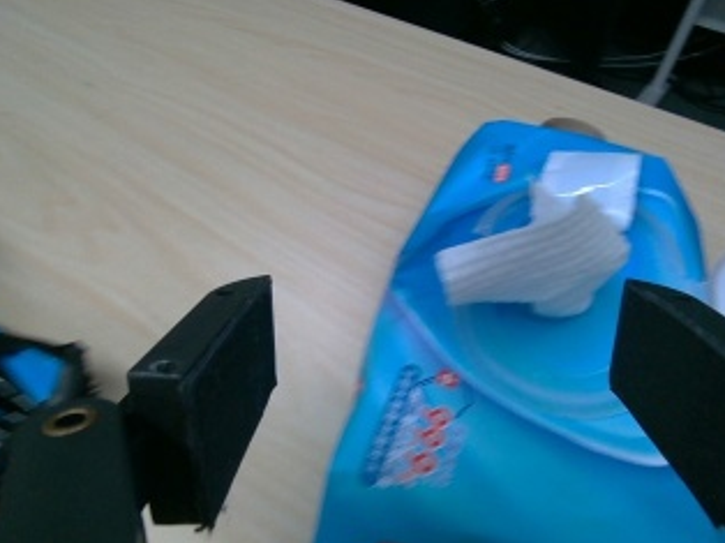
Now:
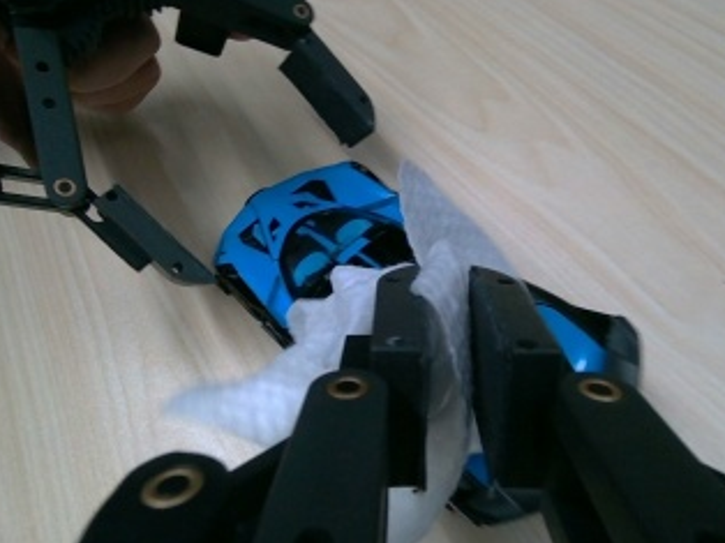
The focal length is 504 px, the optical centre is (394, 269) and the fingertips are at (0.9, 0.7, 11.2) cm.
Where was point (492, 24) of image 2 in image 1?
[70, 144]
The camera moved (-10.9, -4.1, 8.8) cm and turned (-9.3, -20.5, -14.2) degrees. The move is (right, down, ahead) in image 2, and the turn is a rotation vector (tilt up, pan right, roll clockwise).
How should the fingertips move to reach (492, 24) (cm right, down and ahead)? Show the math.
Same point in image 1: (70, 144)
Lens distortion: small
Corrected for the turn = (70, 144) rotated by (9.3, 20.5, 14.2) degrees = (317, 26)
Parallax in x = 317 - 492 = -175 px
Pixels from centre = 317 - 394 = -77 px
Depth = (focal length * move right - pixels from centre * move ahead) / parallax = (504 * (-10.9) - (-77) * 8.8) / (-175) = (-5493.6 - (-677.6)) / (-175) = -4816 / (-175) = 27.5 cm
Right of the camera = (x - centre x) * depth / focal length = (492 - 394) * 27.5 / 504 = 5.3 cm
Down from the camera = (y - centre y) * depth / focal length = (24 - 269) * 27.5 / 504 = -13.4 cm
Offset = (right, down, depth) - fingertips = (5.3, -13.4, 27.5) - (0.9, 0.7, 11.2) = (4.4, -14.1, 16.3) cm
If I closed now, would that point be between the fingertips? no
